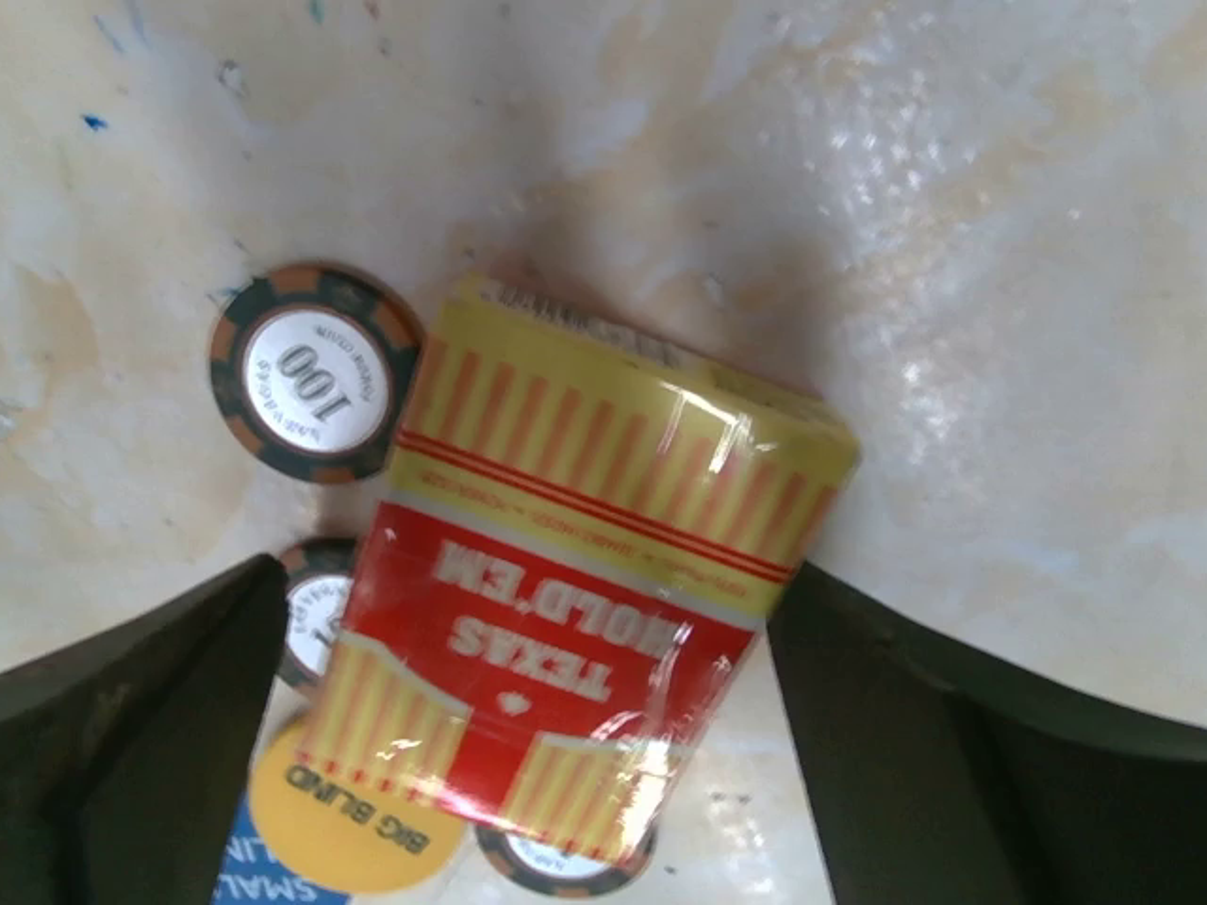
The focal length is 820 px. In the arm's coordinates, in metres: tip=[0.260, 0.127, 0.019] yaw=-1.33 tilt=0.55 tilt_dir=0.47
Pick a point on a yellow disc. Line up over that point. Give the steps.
Yellow disc: at (347, 834)
Where the gripper would land: (529, 570)
Error right in the image ≈ -0.041 m
Error up in the image ≈ -0.069 m
Image right, in the arm's axes = (cos(yaw), sin(yaw)) = (cos(-1.33), sin(-1.33)) = (0.238, -0.971)
Image up, in the arm's axes = (-sin(yaw), cos(yaw)) = (0.971, 0.238)
Move = error right · image right + error up · image up = -0.041 · (0.238, -0.971) + (-0.069) · (0.971, 0.238) = (-0.077, 0.023) m
Target = tip + move = (0.260, 0.127) + (-0.077, 0.023) = (0.183, 0.150) m
Length of the move = √((-0.077)² + 0.023²) = 0.080 m
Lined up before the move (within 0.02 m)? 0.080 ≥ 0.02, so no
